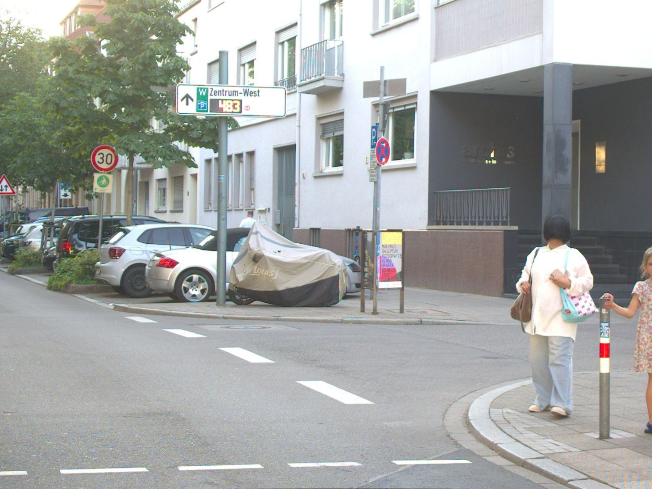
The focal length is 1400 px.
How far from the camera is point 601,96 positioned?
88.6 feet

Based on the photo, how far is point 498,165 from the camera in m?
28.5

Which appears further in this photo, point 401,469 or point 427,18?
point 427,18

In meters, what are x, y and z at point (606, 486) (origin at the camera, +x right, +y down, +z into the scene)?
(1.66, 1.42, 8.24)

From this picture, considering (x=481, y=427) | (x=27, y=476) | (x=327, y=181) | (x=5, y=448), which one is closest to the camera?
(x=27, y=476)

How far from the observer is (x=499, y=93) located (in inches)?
1119

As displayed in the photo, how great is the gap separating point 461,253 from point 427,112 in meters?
3.83

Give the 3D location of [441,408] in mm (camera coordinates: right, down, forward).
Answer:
(934, 1309, 11245)

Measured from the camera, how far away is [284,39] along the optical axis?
3976 cm

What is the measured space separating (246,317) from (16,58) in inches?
1707

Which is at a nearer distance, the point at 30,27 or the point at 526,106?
the point at 526,106

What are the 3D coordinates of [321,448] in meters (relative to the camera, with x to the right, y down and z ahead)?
(-0.03, 1.36, 9.37)

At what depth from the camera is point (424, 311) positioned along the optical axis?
21899 millimetres

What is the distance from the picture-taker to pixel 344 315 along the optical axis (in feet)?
69.2

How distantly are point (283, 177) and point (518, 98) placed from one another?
12276 mm

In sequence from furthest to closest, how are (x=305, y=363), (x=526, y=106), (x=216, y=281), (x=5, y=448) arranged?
1. (x=526, y=106)
2. (x=216, y=281)
3. (x=305, y=363)
4. (x=5, y=448)

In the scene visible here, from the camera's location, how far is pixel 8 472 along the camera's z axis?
326 inches

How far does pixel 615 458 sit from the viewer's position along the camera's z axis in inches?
353

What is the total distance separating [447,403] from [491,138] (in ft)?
57.2

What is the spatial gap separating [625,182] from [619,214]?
687mm

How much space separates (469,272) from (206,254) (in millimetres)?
5203

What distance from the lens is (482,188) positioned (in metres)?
28.5

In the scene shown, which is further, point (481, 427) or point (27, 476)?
point (481, 427)
